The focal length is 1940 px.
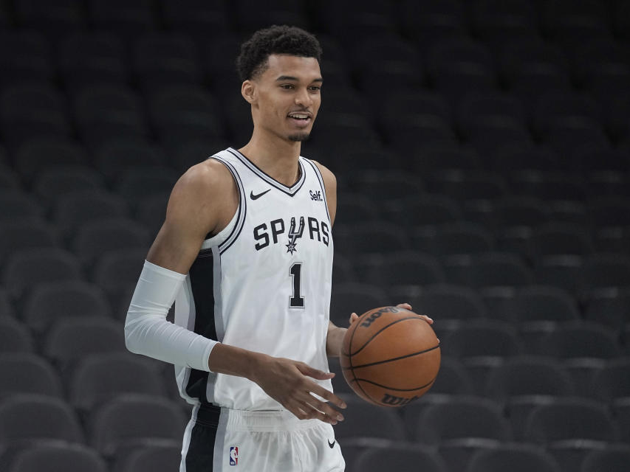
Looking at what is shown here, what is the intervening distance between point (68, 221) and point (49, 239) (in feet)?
2.14

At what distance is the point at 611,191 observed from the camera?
1572 cm

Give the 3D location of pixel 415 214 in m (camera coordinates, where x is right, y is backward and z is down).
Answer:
(0.75, -14.56, -0.16)

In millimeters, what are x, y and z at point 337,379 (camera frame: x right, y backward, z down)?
(133, -11219, 831)

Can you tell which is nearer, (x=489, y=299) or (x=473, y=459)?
(x=473, y=459)

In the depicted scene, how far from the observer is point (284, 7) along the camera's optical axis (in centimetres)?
1900

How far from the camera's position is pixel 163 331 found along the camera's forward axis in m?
4.83

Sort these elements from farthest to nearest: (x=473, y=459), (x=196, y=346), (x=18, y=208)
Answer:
1. (x=18, y=208)
2. (x=473, y=459)
3. (x=196, y=346)

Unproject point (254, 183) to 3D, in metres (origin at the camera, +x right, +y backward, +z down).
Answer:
(-0.16, -5.14, -0.14)

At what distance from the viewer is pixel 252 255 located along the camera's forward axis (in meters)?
5.01

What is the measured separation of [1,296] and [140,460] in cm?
303

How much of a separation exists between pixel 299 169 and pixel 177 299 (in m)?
0.53

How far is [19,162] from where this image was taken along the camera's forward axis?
14420 mm

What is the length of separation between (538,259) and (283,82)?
8938 millimetres

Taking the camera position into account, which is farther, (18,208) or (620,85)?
(620,85)

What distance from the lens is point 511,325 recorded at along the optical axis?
12209 mm

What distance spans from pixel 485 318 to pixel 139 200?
3.02 metres

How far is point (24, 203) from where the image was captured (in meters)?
13.1

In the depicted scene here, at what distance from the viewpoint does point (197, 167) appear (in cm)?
499

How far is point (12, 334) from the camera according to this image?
1044 cm

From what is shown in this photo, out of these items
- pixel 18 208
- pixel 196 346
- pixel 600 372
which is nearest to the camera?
pixel 196 346

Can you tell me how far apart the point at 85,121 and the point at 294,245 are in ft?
34.9

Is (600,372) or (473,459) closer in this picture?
(473,459)
